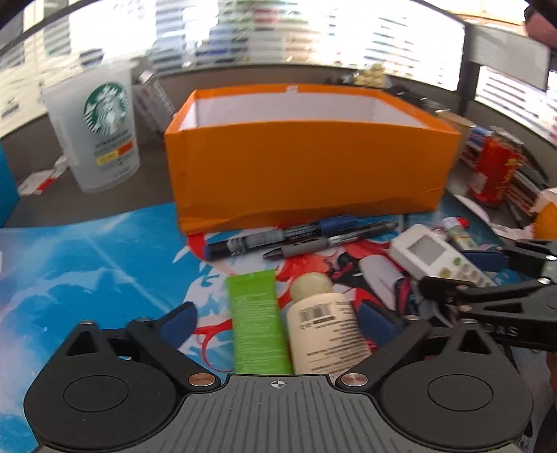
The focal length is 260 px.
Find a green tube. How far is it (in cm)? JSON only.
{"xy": [260, 343], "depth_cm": 15.0}
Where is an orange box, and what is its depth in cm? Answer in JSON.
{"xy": [256, 154], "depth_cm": 19.6}
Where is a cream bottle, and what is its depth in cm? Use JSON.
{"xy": [327, 343], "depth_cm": 13.3}
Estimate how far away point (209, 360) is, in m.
0.15
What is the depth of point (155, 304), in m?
0.18
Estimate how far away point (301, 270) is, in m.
0.21
